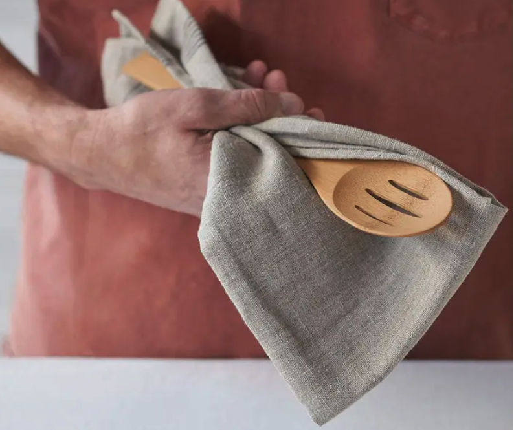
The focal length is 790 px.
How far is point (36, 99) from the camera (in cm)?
80.1
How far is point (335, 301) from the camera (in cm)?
63.9
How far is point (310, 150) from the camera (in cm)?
66.6
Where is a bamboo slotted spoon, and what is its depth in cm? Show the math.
Location: (353, 180)
Edge pixels: (123, 68), (441, 224)
Size in the image = √((441 - 123)² + (224 - 68)²) = 354 px
True size ≈ 28.0 cm
Distance = focal length × true size / size in the image = 790 × 28.0 / 354 = 62.5 cm
